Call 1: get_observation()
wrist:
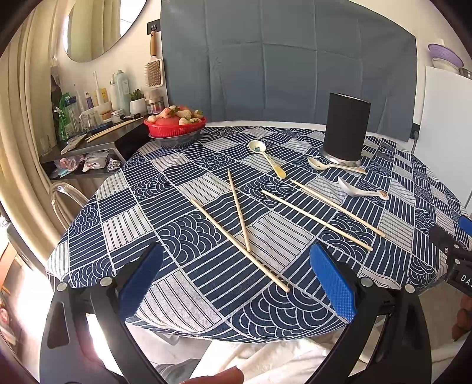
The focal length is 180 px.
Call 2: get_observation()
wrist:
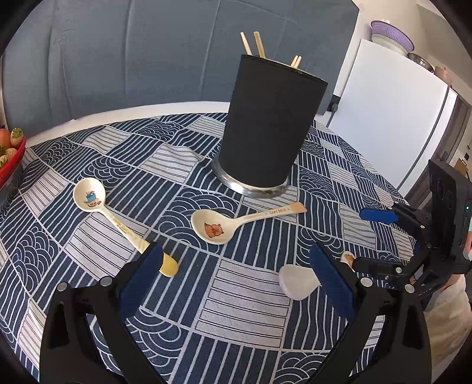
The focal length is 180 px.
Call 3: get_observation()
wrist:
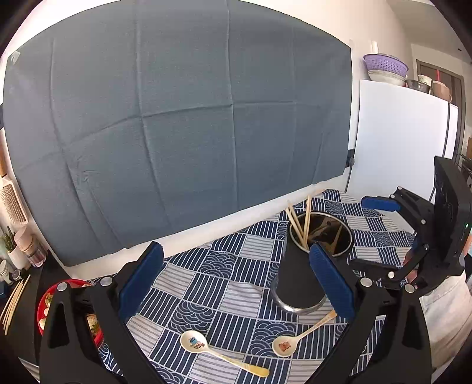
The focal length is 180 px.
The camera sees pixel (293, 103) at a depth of 464 millimeters.
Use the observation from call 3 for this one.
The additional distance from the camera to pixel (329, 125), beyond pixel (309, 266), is 370 millimeters.
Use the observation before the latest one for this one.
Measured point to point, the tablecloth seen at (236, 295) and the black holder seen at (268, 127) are 164 millimeters apart.
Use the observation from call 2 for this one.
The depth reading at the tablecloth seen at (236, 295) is 138 millimeters.
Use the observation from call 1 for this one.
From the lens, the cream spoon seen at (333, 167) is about 342 millimeters away.
